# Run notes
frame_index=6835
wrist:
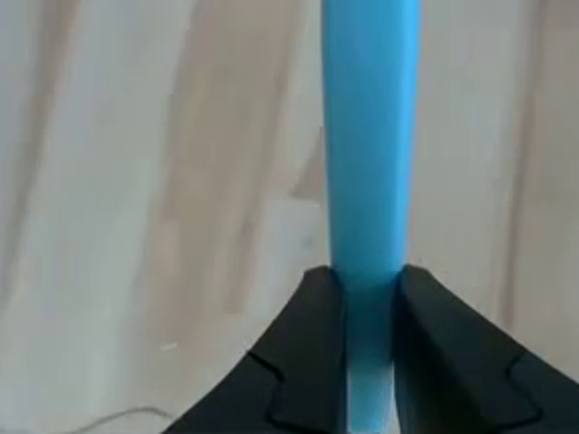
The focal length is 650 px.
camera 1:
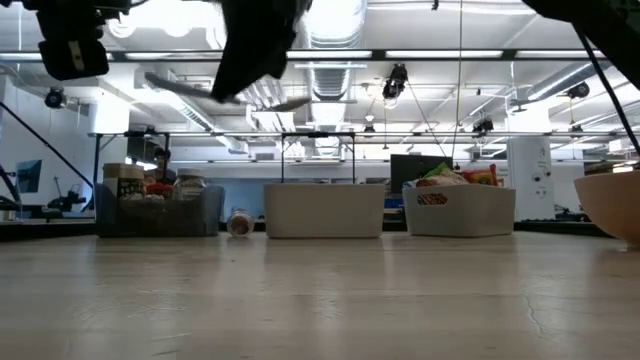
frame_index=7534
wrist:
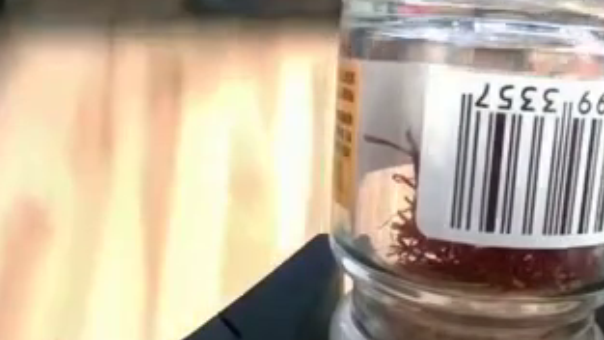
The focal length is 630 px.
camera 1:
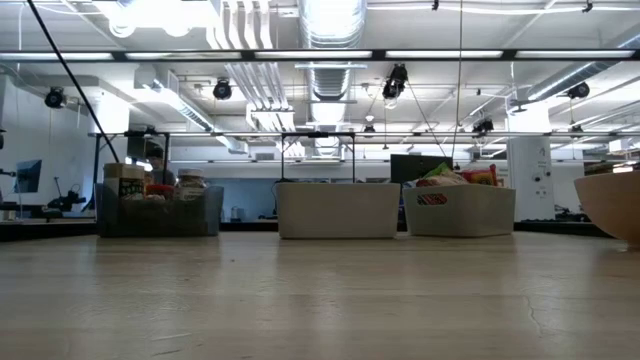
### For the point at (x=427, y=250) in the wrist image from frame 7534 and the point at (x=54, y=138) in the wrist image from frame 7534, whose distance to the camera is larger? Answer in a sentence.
Between the point at (x=54, y=138) in the wrist image from frame 7534 and the point at (x=427, y=250) in the wrist image from frame 7534, the one that lies farther from the camera is the point at (x=54, y=138) in the wrist image from frame 7534.

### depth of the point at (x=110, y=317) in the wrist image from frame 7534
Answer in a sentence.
From where the picture was taken, the point at (x=110, y=317) in the wrist image from frame 7534 is about 50.4 centimeters away.

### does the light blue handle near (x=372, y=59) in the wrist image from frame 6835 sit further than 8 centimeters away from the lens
Yes

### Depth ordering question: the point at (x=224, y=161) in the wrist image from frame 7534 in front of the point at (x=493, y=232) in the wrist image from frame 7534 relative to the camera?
No

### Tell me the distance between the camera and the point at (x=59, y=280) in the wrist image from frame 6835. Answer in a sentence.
The point at (x=59, y=280) in the wrist image from frame 6835 sits 24.9 centimeters from the camera.

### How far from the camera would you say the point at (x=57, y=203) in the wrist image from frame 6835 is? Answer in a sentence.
The distance from the camera to the point at (x=57, y=203) in the wrist image from frame 6835 is 25.2 centimeters.

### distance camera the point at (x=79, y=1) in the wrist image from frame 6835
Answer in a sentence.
Seen from the camera, the point at (x=79, y=1) in the wrist image from frame 6835 lies at a depth of 25.9 centimeters.

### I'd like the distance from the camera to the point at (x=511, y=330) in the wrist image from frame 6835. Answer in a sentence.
From the lens, the point at (x=511, y=330) in the wrist image from frame 6835 is about 25.5 centimeters away.

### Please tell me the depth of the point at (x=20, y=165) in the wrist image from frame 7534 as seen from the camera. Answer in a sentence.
The distance between the lens and the point at (x=20, y=165) in the wrist image from frame 7534 is 58.4 centimeters.

